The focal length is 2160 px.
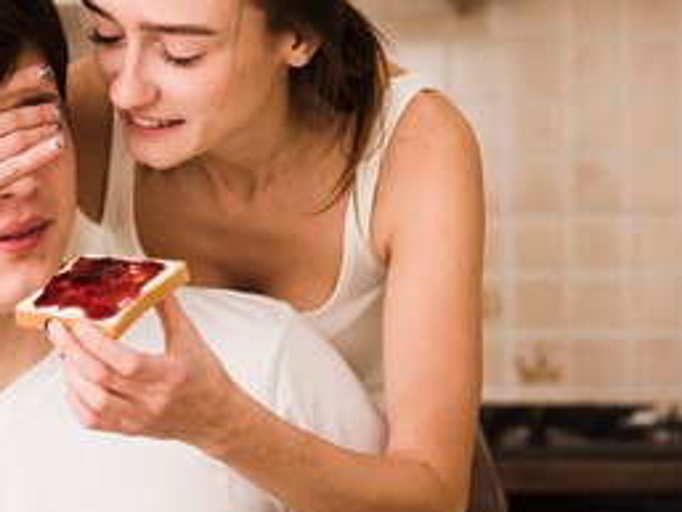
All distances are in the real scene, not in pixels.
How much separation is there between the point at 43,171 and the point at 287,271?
430 mm

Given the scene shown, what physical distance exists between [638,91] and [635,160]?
109 millimetres

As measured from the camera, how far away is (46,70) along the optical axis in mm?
1625

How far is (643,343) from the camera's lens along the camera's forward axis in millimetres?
3435

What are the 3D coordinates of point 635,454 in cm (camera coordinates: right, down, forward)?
(39, 26, 292)

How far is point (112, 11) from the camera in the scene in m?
1.61

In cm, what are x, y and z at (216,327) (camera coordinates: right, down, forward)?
(-10, 6, 168)

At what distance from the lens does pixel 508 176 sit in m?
3.44

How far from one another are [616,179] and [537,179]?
0.41 ft

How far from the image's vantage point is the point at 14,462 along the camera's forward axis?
1.60 m

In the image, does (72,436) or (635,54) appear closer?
(72,436)

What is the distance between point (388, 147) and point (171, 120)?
30 centimetres

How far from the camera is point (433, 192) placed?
5.99 ft

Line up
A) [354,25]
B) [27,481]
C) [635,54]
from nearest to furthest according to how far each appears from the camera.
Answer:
[27,481] < [354,25] < [635,54]

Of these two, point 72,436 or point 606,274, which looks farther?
point 606,274

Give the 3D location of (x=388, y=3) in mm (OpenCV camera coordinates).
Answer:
(74, -390, 3334)

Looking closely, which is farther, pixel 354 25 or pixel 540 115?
pixel 540 115

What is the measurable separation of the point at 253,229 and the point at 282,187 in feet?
0.16

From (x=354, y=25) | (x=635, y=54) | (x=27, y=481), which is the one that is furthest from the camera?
(x=635, y=54)

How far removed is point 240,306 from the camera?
171 cm

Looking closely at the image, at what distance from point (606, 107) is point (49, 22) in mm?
1908

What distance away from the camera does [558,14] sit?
3.42m

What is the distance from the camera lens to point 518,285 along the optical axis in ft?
11.3
